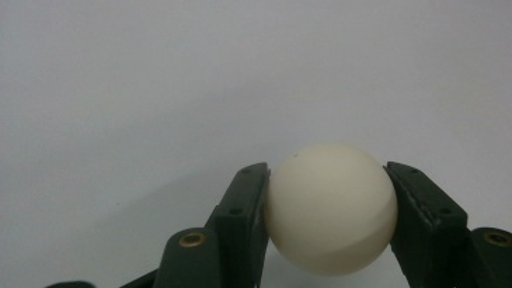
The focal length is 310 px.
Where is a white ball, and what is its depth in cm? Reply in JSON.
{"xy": [331, 197], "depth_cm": 6.9}
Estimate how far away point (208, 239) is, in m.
0.071
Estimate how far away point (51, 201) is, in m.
0.130
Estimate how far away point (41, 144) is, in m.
0.143
